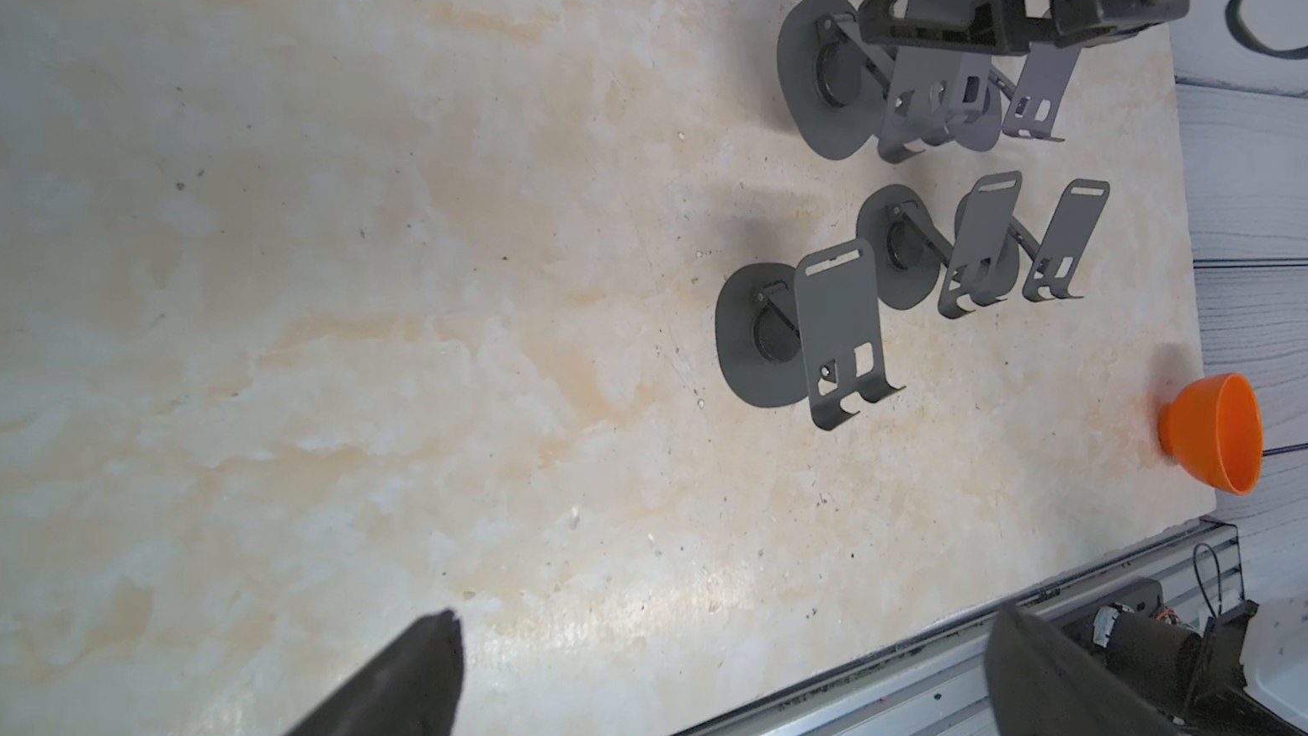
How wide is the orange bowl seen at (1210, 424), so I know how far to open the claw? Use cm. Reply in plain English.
I'd say 10.6 cm.
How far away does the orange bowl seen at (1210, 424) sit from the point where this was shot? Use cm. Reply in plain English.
Roughly 53.7 cm from the viewpoint.
